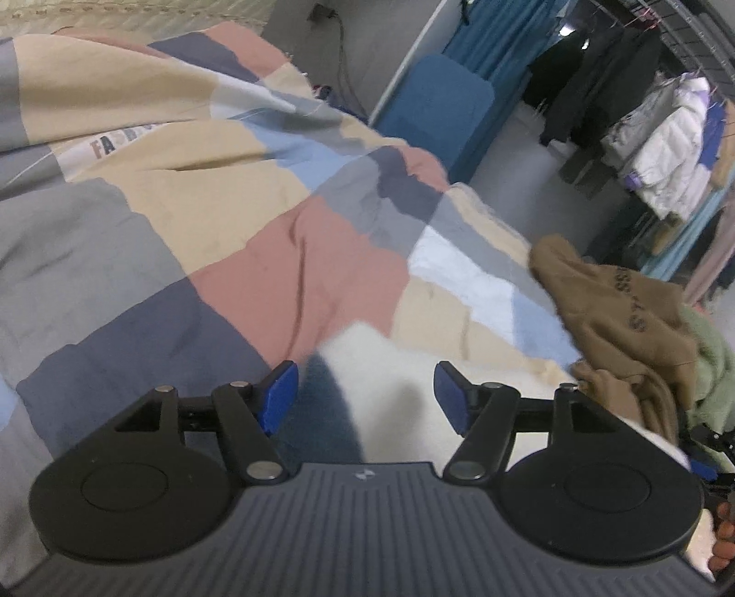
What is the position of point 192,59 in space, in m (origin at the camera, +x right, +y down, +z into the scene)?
(-0.280, -0.366, 0.408)

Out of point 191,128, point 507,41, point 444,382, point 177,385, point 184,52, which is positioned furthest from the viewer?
point 507,41

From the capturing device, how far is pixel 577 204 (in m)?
1.98

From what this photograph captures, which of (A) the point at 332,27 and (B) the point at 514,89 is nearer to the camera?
(A) the point at 332,27

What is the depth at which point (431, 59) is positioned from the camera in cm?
119.0

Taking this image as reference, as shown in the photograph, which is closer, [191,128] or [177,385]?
[177,385]

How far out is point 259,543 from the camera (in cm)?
4.0

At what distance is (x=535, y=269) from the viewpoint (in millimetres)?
667

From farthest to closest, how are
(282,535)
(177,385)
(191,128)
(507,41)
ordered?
(507,41)
(191,128)
(177,385)
(282,535)

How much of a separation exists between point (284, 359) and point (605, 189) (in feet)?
7.63

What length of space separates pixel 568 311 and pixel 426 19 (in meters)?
1.26

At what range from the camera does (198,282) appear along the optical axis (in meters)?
0.24

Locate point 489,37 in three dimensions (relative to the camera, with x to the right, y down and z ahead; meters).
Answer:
(0.772, -1.566, 1.626)

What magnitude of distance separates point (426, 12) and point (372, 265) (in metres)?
1.30

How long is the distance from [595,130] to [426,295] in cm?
130.2

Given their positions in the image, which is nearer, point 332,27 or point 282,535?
point 282,535

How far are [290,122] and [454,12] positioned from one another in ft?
4.71

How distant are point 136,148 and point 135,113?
0.04m

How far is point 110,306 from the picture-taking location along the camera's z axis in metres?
0.17

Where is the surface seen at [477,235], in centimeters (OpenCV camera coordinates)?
(22.2, -10.4, 65.7)

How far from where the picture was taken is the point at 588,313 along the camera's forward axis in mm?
512

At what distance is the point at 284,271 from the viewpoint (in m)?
0.31

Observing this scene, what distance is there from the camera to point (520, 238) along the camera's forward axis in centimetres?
81.5
